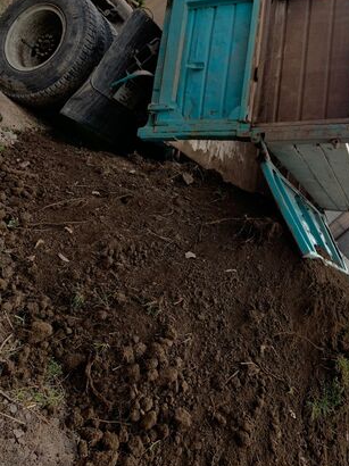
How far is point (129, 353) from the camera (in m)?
1.880
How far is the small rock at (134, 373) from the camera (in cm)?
184.4
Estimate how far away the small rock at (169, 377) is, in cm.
193.8
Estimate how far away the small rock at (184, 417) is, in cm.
187.4
